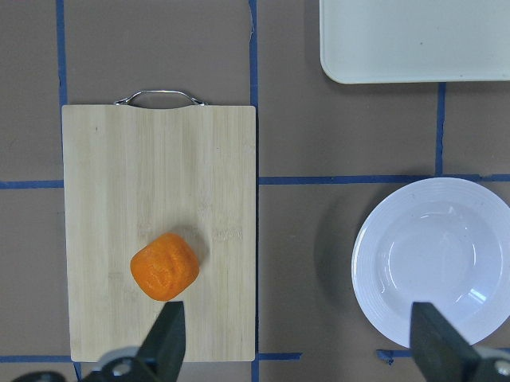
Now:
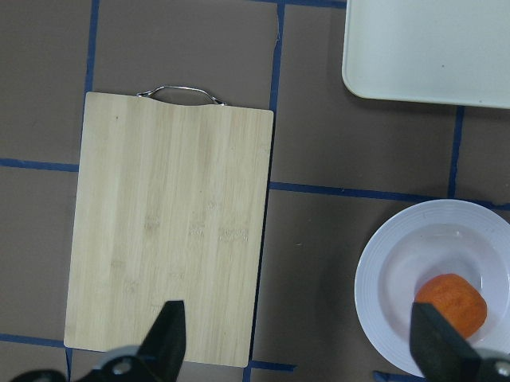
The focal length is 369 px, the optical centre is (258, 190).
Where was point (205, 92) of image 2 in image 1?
[183, 94]
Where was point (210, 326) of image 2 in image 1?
[214, 326]
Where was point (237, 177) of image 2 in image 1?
[225, 177]
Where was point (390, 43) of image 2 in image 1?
[365, 25]
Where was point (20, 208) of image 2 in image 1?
[9, 229]
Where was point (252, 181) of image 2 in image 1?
[240, 179]
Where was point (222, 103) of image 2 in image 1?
[203, 103]
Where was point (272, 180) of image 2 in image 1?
[261, 175]
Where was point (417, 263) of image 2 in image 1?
[411, 243]
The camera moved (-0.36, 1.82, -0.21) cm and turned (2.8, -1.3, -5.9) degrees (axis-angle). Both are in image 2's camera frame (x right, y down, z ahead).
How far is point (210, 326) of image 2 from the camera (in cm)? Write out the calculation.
Match in image 1: (214, 326)
Lens distortion: small
Corrected for the turn = (214, 326) rotated by (-2.8, 1.3, 5.9) degrees = (207, 341)
Shift in y = 341 − 326 = 15 px
Pixels from centre = 341 − 190 = 151 px
Depth = (focal length × move down − pixels from centre × move ahead) / shift = (369 × 1.82 − 151 × (-0.21)) / 15 = (671.58 − (-31.71)) / 15 = 703.29 / 15 = 46.9 cm
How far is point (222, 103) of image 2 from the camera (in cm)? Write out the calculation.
Match in image 1: (203, 103)
Lens distortion: small
Corrected for the turn = (203, 103) rotated by (-2.8, 1.3, 5.9) degrees = (220, 117)
Shift in y = 117 − 103 = 14 px
Pixels from centre = 117 − 190 = -73 px
Depth = (focal length × move down − pixels from centre × move ahead) / shift = (369 × 1.82 − (-73) × (-0.21)) / 14 = (671.58 − 15.33) / 14 = 656.25 / 14 = 46.9 cm
